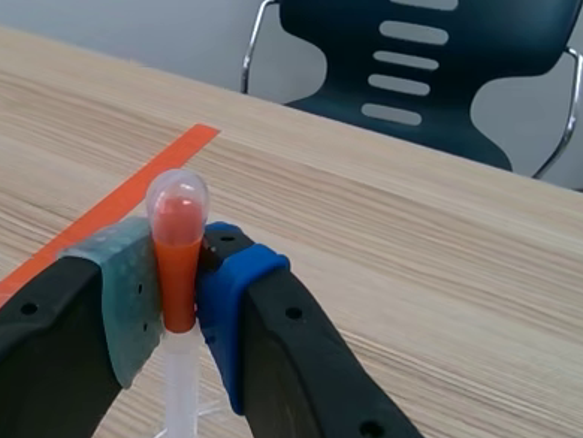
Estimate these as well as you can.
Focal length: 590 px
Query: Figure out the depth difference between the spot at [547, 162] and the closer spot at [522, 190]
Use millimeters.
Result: The spot at [547, 162] sits 547 millimetres further back.
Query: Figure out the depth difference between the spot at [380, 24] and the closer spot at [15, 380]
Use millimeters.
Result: The spot at [380, 24] sits 914 millimetres further back.
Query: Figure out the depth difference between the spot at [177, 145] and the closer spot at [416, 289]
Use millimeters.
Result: The spot at [177, 145] sits 80 millimetres further back.
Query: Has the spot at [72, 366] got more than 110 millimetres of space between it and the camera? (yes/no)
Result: No
